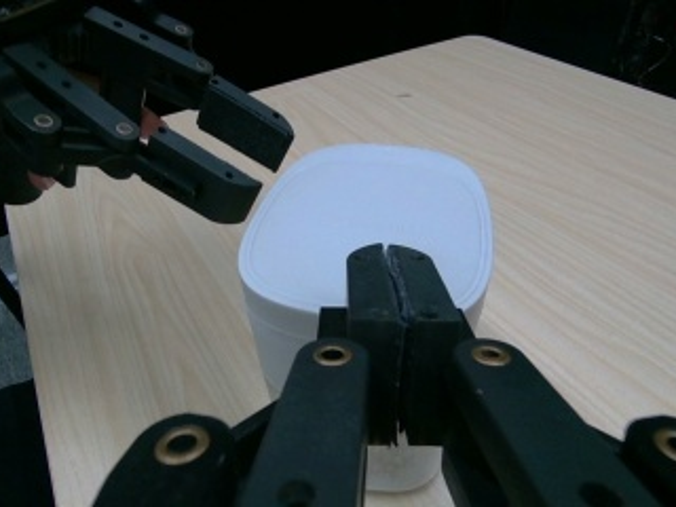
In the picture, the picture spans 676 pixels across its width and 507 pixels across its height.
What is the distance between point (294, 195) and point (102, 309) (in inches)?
7.09

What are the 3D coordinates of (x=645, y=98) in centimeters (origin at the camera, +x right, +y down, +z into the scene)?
(31.9, -16.1, 46.7)

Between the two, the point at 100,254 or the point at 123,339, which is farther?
the point at 100,254

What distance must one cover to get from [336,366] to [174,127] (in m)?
0.435

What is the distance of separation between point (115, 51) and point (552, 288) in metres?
0.256

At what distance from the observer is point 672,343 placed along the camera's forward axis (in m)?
0.240

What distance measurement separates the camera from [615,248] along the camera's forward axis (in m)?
0.298

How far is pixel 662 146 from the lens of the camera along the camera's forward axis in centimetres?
39.2

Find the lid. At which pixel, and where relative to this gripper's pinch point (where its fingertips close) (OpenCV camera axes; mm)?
(374, 212), offset (1, -20, 38)

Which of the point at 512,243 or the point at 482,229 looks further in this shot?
the point at 512,243

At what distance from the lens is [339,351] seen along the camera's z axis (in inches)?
2.81

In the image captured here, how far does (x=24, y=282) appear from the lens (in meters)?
0.296

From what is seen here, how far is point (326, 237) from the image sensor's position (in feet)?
0.434

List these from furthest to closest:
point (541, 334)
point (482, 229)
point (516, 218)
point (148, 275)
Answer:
point (516, 218), point (148, 275), point (541, 334), point (482, 229)

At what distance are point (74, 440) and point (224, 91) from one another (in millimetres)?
174

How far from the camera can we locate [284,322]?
0.361 ft

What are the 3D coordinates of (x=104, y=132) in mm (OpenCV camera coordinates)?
(-73, -38, 143)

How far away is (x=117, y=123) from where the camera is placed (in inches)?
5.79
